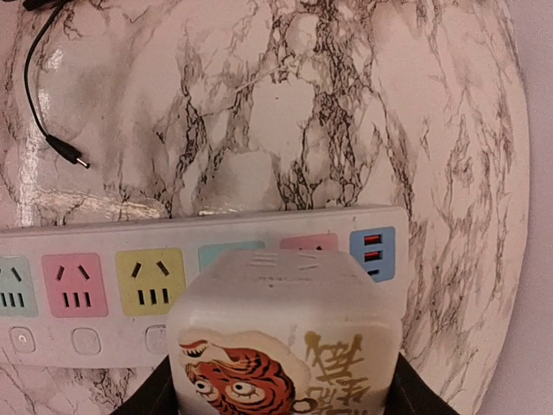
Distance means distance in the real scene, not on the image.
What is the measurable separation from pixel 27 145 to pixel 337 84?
0.692 feet

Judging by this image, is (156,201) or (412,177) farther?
(412,177)

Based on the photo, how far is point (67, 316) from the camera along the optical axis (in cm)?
12.3

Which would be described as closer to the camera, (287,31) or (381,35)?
(287,31)

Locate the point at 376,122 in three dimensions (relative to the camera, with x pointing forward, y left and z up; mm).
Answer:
(205, -79, 61)

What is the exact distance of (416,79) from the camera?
0.713 feet

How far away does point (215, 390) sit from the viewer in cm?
6.2

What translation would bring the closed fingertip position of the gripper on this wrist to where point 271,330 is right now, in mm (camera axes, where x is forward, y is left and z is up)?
(-35, 1, 25)

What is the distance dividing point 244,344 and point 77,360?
5.08 inches

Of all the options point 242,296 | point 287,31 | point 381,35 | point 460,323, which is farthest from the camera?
point 460,323

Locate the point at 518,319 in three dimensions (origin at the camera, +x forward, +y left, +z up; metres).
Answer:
(0.272, -0.320, -0.147)

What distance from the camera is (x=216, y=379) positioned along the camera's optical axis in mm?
61

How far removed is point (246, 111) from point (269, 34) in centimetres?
6.0

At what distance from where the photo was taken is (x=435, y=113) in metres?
0.223

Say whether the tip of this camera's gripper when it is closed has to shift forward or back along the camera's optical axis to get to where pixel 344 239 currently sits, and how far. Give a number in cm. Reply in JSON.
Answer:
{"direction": "forward", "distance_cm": 7.1}

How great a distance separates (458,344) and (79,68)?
15.76 inches

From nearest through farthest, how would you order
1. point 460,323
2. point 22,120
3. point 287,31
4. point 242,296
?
point 242,296 < point 22,120 < point 287,31 < point 460,323

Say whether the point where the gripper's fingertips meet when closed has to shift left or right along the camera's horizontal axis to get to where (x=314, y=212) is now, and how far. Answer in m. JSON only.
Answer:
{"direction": "right", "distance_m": 0.024}

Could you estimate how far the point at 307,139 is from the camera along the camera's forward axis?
0.190m

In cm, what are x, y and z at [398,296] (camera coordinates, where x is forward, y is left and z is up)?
(17.7, -8.5, -5.9)

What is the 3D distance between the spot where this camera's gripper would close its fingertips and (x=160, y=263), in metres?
0.073

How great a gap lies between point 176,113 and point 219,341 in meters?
0.143

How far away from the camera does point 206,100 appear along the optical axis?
6.73 inches

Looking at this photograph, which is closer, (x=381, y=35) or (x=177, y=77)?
(x=177, y=77)

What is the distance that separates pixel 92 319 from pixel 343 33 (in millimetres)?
250

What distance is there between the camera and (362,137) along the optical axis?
0.201 m

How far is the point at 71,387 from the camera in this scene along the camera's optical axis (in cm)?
14.6
